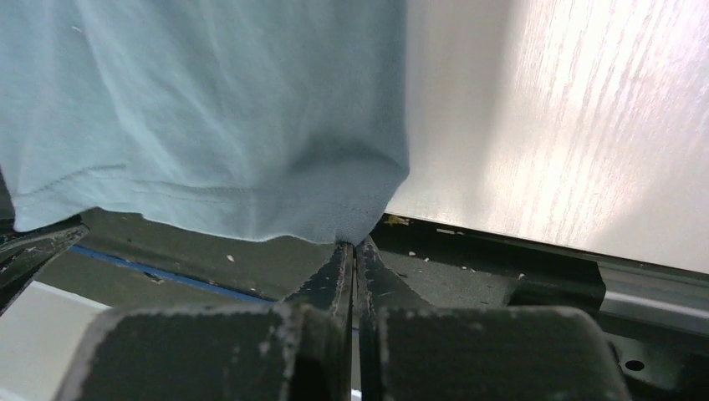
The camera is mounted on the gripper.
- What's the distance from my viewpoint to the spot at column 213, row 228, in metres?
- 0.179 metres
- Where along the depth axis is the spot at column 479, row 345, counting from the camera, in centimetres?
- 3.2 centimetres
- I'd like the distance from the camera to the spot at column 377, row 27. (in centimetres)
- 12.0 centimetres
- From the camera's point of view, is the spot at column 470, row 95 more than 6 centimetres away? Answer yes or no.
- yes
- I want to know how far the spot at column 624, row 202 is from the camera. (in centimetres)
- 12.3 centimetres
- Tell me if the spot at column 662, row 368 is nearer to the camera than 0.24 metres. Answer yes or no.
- yes
